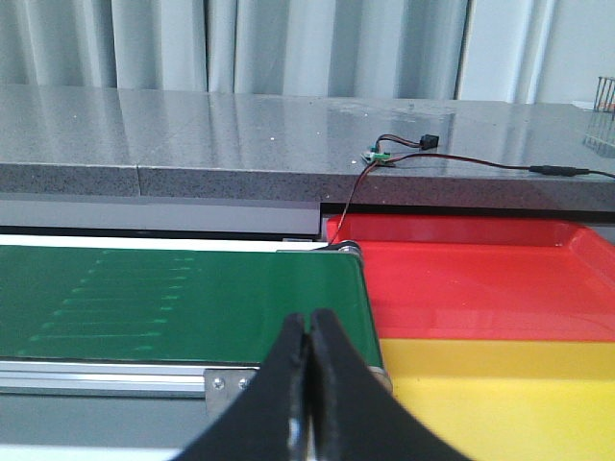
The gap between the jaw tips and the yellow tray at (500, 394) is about 0.304 m.
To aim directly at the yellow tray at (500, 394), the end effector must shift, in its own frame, down.
